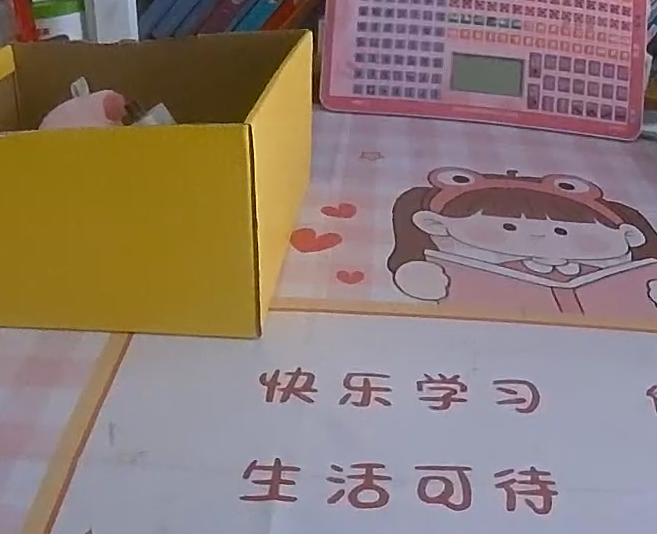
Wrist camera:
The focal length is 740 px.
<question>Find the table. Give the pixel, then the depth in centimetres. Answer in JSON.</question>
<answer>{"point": [491, 263], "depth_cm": 46.7}</answer>
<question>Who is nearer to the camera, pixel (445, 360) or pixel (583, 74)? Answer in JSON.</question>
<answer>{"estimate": "pixel (445, 360)"}</answer>
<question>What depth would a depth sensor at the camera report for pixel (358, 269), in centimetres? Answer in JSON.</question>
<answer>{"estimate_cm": 45.4}</answer>
